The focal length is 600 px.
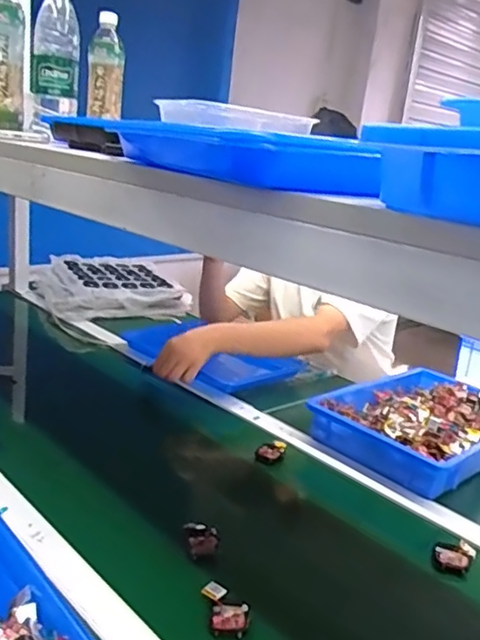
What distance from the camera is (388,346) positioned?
1359 mm

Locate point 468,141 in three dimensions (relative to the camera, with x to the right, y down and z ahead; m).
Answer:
(0.100, -0.078, 0.265)

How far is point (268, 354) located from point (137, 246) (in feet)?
2.908

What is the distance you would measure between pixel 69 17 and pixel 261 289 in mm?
716

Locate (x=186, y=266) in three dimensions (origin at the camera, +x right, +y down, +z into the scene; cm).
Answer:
(-16.5, -16.6, 186.7)

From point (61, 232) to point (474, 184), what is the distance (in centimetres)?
147.2

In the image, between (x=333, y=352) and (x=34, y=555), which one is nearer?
(x=34, y=555)

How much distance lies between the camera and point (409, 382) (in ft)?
3.606

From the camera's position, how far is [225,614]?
57.1 cm

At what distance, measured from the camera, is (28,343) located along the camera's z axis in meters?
1.567

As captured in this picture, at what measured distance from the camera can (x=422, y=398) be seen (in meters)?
1.051

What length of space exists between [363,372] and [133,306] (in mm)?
540

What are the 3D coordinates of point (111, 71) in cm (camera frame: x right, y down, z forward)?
(-21.5, -41.5, 100.6)

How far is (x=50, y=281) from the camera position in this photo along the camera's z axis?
57.53 inches

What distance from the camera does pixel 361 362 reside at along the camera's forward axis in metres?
1.239

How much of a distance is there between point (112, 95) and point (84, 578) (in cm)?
76.3

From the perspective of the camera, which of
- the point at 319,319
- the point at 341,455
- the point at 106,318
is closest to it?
the point at 341,455

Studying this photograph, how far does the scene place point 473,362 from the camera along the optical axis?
2.717 m

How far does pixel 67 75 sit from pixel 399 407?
727 mm

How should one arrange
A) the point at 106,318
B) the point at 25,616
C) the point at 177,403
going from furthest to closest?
1. the point at 106,318
2. the point at 177,403
3. the point at 25,616

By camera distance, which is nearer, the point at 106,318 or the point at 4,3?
the point at 4,3

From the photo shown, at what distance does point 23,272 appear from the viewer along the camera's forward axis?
4.950 ft
